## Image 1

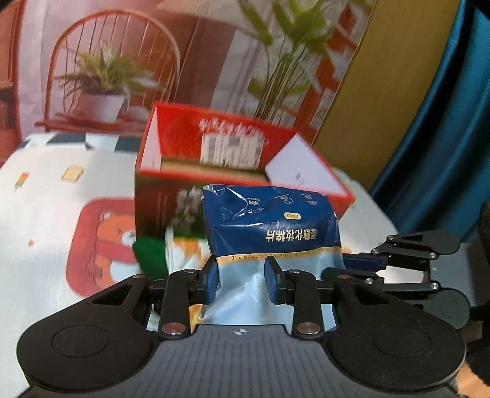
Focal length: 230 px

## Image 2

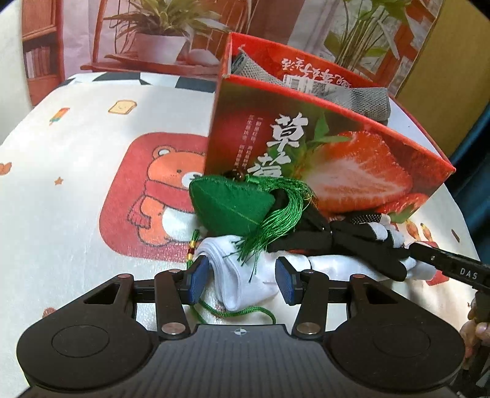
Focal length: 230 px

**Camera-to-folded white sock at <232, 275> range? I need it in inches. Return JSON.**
{"answer_in": 6.4}

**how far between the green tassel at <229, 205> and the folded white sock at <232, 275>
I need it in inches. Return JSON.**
{"answer_in": 2.1}

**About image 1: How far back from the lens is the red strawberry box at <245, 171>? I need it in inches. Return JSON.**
{"answer_in": 20.2}

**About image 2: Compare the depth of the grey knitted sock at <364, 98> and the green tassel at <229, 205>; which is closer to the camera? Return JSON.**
{"answer": "green tassel"}

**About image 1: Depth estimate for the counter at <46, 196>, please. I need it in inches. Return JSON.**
{"answer_in": 11.2}

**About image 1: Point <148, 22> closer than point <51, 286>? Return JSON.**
{"answer": false}

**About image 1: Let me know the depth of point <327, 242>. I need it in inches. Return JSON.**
{"answer_in": 7.3}

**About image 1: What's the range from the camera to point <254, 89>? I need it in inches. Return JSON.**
{"answer_in": 24.7}

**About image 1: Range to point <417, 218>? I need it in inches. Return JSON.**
{"answer_in": 20.3}

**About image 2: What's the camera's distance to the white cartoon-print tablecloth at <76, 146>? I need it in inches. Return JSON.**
{"answer_in": 9.2}

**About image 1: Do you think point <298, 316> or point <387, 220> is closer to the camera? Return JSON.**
{"answer": "point <298, 316>"}

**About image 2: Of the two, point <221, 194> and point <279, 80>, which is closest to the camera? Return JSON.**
{"answer": "point <221, 194>"}

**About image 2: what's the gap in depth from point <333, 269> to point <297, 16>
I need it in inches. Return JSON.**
{"answer_in": 8.5}

